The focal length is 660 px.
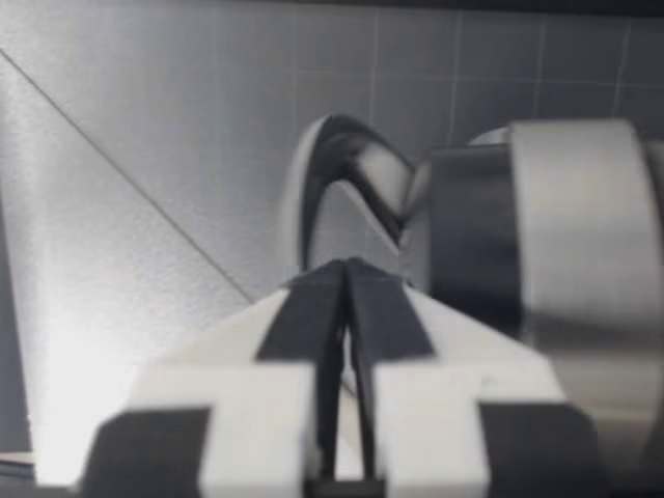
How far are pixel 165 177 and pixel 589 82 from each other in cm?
26.5

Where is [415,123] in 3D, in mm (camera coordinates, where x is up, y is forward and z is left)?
(74, 404, -38)

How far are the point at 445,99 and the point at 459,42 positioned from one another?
0.03 metres

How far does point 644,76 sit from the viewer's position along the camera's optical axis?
0.38 meters

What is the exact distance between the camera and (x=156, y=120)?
413 mm

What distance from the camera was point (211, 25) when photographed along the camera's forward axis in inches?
15.59

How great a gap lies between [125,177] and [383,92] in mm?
173

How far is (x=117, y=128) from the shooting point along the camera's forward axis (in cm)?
41.6

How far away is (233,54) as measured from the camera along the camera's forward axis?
400 millimetres

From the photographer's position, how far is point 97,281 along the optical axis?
1.460 ft

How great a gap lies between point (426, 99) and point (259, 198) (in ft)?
0.40

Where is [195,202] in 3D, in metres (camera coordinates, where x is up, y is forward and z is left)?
(0.028, 0.426, 0.101)

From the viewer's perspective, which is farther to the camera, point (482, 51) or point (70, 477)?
point (70, 477)

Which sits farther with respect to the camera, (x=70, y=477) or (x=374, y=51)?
(x=70, y=477)

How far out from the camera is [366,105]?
15.88 inches

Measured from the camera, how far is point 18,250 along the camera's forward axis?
443mm

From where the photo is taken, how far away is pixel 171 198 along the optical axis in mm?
426

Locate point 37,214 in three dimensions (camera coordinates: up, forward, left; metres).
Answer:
(0.021, 0.435, 0.207)

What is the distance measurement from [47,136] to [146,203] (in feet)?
0.24

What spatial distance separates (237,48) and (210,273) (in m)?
0.14
